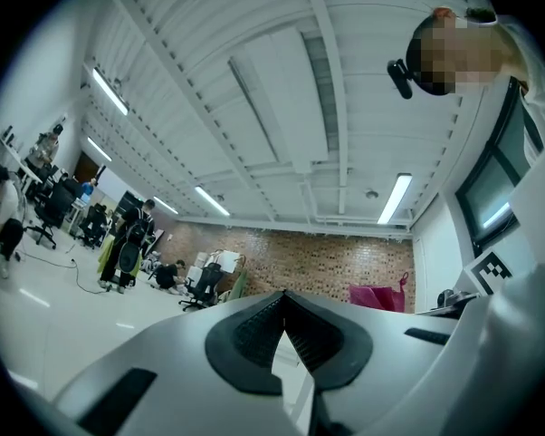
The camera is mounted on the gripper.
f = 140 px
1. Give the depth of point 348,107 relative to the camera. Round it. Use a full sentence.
The depth at point 348,107 is 4ft.
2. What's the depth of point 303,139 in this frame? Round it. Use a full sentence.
The distance from the camera to point 303,139 is 5ft.
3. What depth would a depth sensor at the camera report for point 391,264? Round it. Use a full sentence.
Point 391,264 is at a depth of 7ft.
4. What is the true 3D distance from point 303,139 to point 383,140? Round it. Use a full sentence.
Taking depth into account, point 303,139 and point 383,140 are 4ft apart.
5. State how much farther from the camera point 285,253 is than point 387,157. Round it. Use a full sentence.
The depth gap between point 387,157 and the farther point 285,253 is 6ft.
